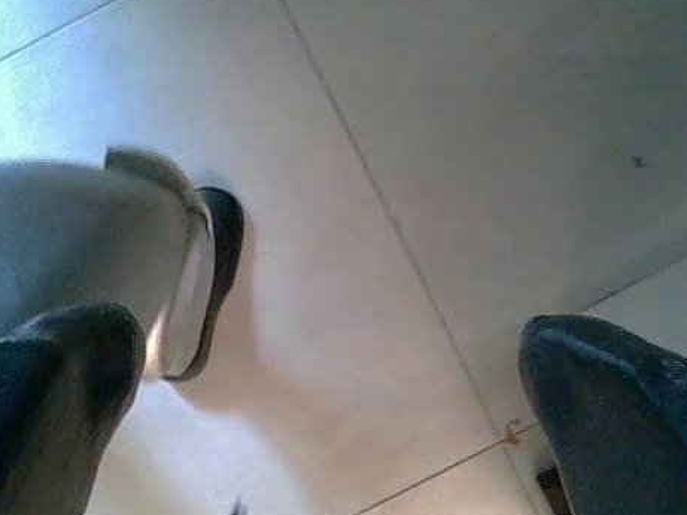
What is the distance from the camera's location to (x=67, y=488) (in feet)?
0.25

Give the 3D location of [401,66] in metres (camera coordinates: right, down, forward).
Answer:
(0.055, -0.184, 0.595)

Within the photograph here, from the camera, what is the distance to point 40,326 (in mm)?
77

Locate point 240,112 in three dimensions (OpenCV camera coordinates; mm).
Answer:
(-101, -141, 587)

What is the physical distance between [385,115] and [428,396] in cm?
29.3

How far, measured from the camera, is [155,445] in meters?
0.62

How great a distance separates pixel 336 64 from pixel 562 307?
0.34 m

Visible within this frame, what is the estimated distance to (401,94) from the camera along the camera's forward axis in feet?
1.96

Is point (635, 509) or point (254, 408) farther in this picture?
point (254, 408)

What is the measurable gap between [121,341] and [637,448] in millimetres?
74

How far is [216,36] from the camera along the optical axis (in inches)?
22.77

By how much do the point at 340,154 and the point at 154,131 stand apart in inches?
7.17

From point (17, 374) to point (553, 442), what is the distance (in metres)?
0.08

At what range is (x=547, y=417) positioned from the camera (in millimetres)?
97

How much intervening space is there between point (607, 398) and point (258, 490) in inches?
24.16

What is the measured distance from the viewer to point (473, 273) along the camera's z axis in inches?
24.82

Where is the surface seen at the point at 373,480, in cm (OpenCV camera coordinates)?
(3.1, 23.8, 64.0)

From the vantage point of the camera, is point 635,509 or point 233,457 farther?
point 233,457

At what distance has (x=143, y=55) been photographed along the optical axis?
1.885 ft

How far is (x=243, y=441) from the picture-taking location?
627 mm

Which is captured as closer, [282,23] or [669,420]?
[669,420]
